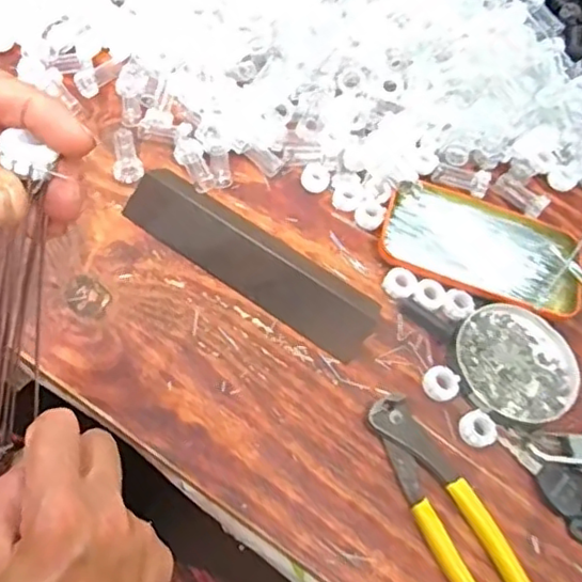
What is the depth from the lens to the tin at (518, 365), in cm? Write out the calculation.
Opposite edges: (457, 365), (578, 365)
True size parallel to the image plane ≈ 8.3 cm
Size in pixels = 578 − 457 = 121 px
Focal length ≈ 660 px
Depth = focal length × true size / size in pixels = 660 × 8.3 / 121 = 45.3 cm
